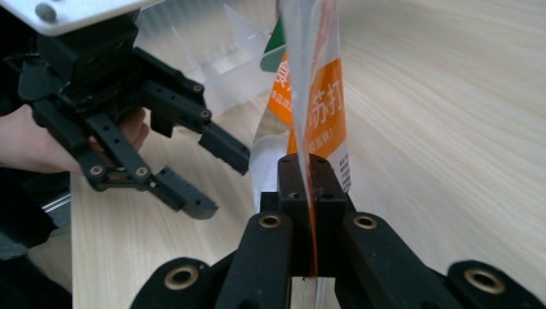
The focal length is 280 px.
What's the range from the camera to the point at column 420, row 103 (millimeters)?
274 millimeters.
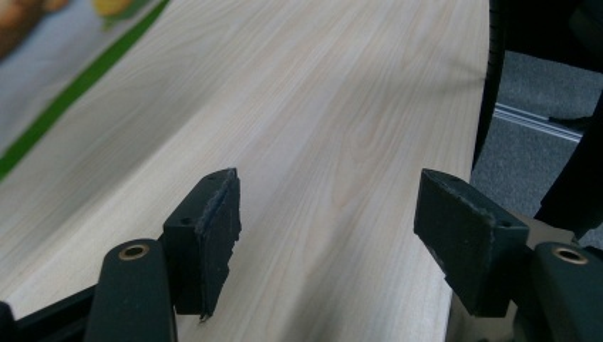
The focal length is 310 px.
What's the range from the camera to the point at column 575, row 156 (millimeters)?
329 millimeters.
